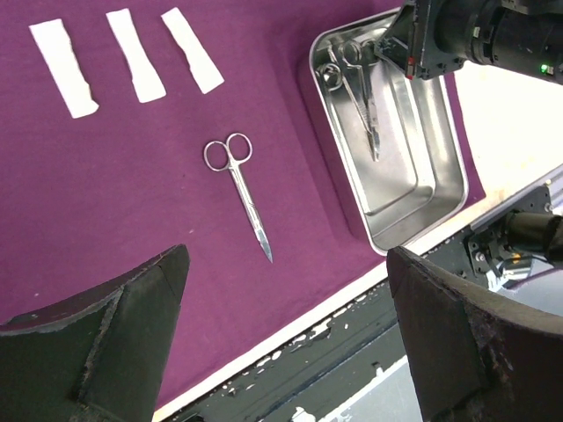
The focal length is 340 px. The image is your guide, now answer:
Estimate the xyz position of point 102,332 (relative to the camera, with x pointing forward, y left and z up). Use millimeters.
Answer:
(82, 44, -29)

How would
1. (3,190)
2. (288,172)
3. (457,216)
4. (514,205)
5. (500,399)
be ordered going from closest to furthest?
1. (500,399)
2. (3,190)
3. (288,172)
4. (457,216)
5. (514,205)

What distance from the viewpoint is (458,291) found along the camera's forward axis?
0.304 ft

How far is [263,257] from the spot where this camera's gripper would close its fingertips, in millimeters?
219

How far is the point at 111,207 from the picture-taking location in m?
0.30

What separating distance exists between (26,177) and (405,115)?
1.286 ft

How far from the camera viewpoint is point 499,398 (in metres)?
0.07

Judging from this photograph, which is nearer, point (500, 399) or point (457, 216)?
point (500, 399)

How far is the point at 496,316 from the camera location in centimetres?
7.3

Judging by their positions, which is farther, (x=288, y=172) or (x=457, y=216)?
(x=457, y=216)

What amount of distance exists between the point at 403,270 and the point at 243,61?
0.28m

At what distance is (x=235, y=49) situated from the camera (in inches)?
12.79

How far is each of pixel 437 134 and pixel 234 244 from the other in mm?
283

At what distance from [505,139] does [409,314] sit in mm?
502

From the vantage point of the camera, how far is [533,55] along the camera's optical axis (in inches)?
8.89

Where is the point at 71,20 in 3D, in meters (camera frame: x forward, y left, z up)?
(0.268, 0.169, 0.151)

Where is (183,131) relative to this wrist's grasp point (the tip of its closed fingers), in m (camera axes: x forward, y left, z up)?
(0.166, 0.095, 0.093)

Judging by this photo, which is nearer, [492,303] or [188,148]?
[492,303]

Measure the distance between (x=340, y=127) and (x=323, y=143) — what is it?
1.54 inches

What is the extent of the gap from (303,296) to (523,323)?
0.33 m

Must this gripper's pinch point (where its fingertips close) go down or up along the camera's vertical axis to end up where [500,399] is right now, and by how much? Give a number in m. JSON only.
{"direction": "down", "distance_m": 0.020}

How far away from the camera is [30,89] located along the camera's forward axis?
0.864 feet

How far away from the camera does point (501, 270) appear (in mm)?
531

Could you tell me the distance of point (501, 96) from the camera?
0.49 metres

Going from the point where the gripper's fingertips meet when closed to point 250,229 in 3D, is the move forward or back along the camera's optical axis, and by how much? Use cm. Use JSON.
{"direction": "forward", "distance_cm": 20.5}

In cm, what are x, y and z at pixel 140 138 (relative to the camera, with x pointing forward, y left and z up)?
(30.1, 12.8, 6.4)

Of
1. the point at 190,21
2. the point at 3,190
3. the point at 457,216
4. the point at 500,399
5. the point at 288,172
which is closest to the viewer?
the point at 500,399
